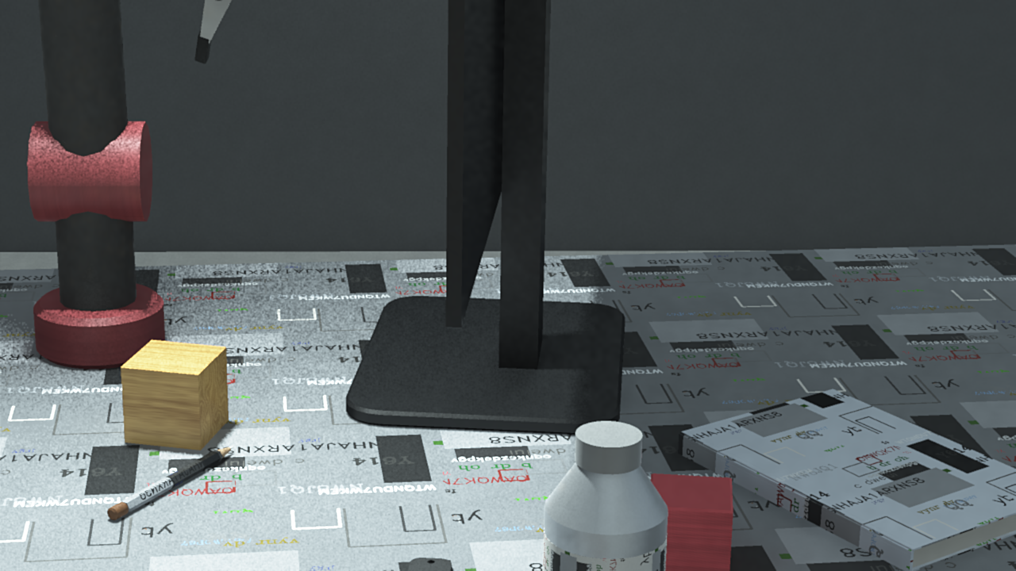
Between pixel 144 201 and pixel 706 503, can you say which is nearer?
pixel 706 503

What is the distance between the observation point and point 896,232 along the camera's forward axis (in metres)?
3.852

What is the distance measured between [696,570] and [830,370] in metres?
0.329

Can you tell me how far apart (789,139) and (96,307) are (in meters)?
2.679

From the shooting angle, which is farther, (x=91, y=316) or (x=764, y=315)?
(x=764, y=315)

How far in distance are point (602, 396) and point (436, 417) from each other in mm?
107

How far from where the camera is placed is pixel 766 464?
1085mm

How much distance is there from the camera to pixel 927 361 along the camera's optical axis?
128.4cm

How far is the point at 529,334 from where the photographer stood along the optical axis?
4.009ft

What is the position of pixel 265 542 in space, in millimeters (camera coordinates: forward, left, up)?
(1009, 128, -136)

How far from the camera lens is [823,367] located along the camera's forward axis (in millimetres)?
1270

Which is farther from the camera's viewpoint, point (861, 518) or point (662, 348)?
point (662, 348)

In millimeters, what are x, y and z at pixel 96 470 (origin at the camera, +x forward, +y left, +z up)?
(1093, 236, -106)

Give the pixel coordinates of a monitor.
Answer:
(531,350)

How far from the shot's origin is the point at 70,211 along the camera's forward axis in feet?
4.010

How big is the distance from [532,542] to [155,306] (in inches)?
14.50

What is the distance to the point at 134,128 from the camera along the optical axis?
4.014 ft

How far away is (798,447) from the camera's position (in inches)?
43.62

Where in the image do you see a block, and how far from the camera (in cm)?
(697, 521), 96.1 cm
